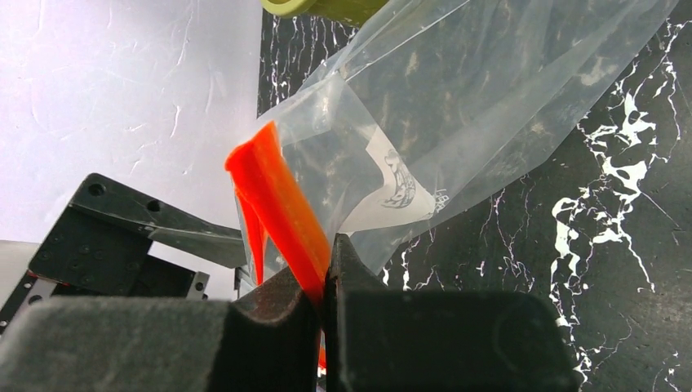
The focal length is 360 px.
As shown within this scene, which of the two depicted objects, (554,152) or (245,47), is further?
(245,47)

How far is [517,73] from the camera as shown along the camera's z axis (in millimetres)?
309

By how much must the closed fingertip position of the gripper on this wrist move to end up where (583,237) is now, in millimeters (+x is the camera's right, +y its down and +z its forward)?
(204, 14, 141)

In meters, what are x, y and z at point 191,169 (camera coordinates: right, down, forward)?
(-0.297, -0.058, 0.677)

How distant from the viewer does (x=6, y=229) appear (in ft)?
1.723

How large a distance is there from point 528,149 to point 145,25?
618mm

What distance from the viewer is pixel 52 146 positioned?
539 millimetres

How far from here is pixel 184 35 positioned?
62.4 centimetres

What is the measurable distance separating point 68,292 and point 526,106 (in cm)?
36.0

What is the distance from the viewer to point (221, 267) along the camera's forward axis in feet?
2.526

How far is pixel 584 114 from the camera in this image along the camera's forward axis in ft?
0.940

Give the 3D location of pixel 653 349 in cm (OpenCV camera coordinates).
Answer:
(22.7, 11.0, 25.9)

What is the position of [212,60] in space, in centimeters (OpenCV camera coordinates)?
(-25.2, -26.3, 66.3)

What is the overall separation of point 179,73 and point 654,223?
69.1 centimetres

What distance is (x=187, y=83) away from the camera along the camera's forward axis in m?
0.643

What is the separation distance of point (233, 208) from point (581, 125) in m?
0.635

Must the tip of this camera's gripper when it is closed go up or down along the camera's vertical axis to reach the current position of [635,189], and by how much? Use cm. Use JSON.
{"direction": "up", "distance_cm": 2.4}

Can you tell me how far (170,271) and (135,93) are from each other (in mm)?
484

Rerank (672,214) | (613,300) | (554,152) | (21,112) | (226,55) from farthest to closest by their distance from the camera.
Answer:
(226,55)
(21,112)
(554,152)
(613,300)
(672,214)

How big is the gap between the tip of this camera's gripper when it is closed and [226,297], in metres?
0.721

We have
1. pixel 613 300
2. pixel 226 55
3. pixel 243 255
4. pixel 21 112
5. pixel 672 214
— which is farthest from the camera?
pixel 226 55

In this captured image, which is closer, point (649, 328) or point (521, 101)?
point (649, 328)

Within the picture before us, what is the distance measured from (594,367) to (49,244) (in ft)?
1.291

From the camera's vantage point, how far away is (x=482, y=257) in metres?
0.357

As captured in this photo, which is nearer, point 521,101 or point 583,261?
point 583,261

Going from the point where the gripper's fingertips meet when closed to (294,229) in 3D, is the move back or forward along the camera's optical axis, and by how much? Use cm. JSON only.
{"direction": "back", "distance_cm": 5.8}

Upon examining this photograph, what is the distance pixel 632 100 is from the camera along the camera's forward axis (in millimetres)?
263
